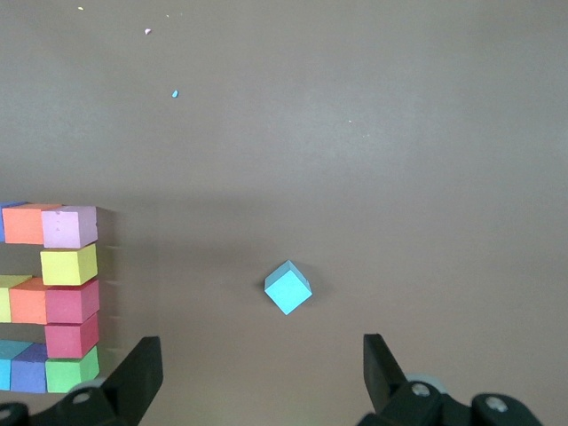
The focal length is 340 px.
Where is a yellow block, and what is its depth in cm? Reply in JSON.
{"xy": [66, 266], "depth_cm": 57.0}
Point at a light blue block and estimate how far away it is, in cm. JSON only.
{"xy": [287, 286], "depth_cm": 58.3}
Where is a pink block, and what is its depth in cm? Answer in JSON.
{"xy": [69, 303], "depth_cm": 58.2}
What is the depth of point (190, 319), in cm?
65.2
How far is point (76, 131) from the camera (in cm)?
59.5
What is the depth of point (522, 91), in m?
0.600
